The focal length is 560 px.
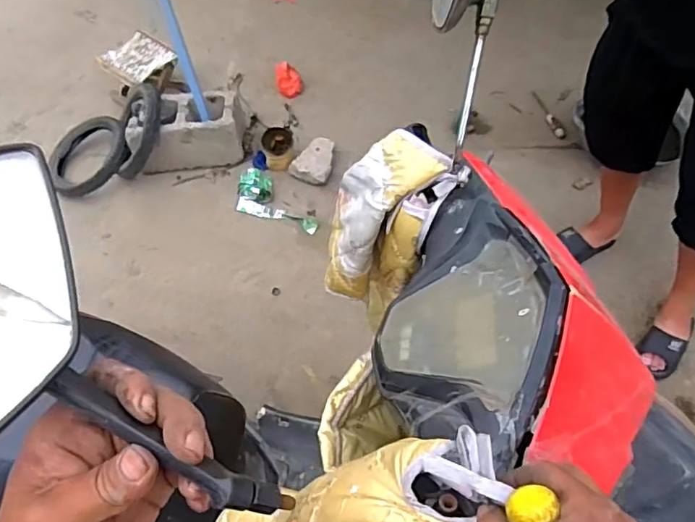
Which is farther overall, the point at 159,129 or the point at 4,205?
the point at 159,129

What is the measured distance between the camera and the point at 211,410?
31.08 inches

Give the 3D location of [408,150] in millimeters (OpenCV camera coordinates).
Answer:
(61, -111, 579)

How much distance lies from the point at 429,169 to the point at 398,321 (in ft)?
0.512

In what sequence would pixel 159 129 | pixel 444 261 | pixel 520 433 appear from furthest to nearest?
pixel 159 129
pixel 444 261
pixel 520 433

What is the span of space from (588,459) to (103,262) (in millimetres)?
1449

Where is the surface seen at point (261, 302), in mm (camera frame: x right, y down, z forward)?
(-235, 114, 1492)

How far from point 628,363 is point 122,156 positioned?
4.984 feet

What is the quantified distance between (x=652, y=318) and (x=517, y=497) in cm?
112.8

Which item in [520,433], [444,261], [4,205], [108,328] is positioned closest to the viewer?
[4,205]

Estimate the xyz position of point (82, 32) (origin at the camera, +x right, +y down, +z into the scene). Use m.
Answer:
(-0.930, -0.793, 1.977)

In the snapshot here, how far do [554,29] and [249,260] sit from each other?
1.120 m

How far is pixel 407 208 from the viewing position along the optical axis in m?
0.585

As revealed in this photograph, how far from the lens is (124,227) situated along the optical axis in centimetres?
164.4

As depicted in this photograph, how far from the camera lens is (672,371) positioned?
1183mm

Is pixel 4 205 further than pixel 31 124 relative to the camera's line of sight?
No

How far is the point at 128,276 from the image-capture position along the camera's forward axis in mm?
1535

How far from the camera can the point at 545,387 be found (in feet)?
1.332

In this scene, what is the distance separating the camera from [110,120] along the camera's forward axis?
5.656 feet

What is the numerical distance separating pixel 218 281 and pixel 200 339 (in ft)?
0.575

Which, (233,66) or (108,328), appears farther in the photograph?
(233,66)

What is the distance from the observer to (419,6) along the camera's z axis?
1869 mm

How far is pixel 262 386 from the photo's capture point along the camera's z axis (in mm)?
1319
